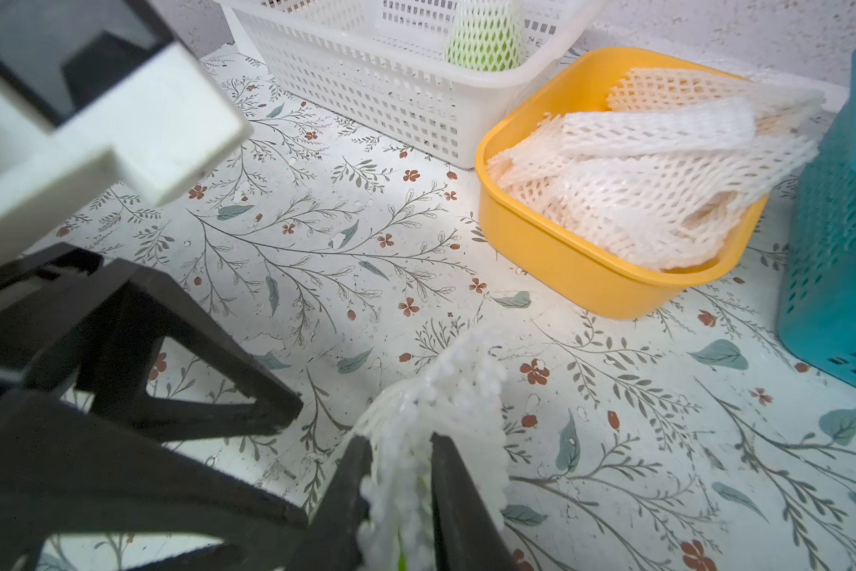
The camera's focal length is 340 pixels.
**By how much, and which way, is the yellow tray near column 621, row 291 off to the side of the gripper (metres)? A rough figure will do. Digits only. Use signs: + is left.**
-0.13

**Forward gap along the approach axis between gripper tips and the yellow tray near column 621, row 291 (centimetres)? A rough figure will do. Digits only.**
11

